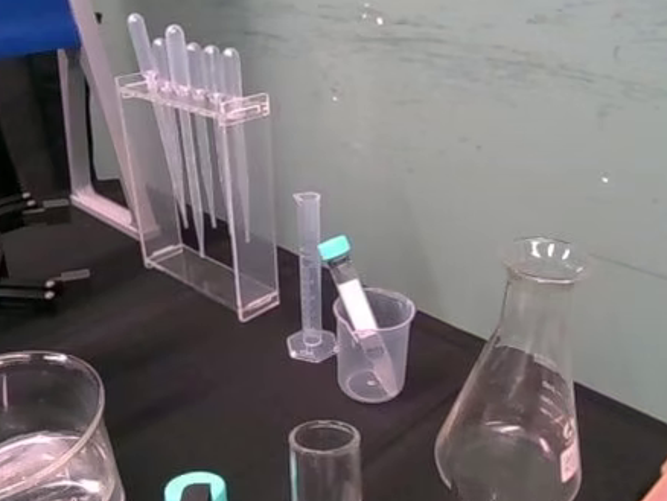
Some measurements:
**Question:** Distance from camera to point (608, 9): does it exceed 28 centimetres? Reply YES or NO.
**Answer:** YES

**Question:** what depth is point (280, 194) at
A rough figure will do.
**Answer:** 103 centimetres

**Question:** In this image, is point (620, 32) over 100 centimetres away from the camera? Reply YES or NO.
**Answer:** NO

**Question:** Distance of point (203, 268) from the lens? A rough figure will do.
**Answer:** 59 centimetres

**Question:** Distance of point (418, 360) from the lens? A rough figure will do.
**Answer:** 47 centimetres

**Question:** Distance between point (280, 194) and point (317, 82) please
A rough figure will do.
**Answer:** 22 centimetres

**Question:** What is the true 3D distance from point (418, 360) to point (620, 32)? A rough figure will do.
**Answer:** 37 centimetres

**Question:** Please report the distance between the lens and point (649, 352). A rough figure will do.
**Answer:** 66 centimetres

